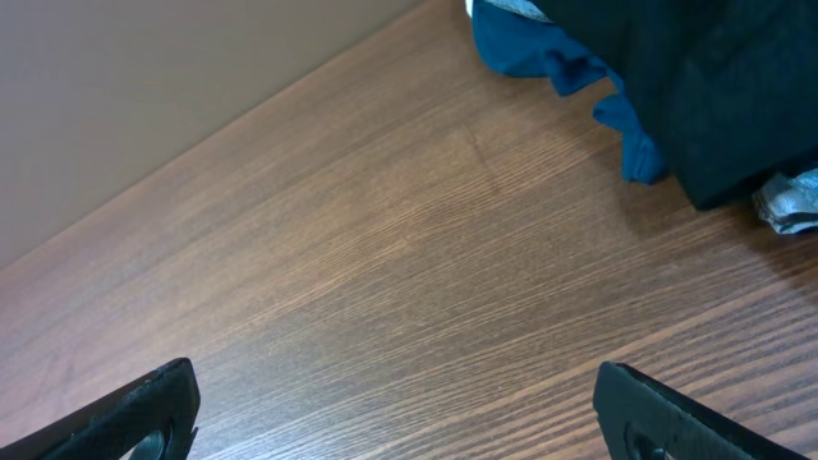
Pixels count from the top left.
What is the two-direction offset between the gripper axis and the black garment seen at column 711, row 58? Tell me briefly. Go 14.2 centimeters to the right and 6.4 centimeters up.
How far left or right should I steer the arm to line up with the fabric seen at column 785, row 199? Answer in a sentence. The lateral move that lines the hand up with the fabric seen at column 785, row 199 is 16.5 centimeters to the right.
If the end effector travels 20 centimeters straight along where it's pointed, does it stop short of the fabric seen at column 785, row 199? no
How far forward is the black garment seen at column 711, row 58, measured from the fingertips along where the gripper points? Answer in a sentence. The approach-axis offset between the TCP and the black garment seen at column 711, row 58 is 13.6 centimeters.
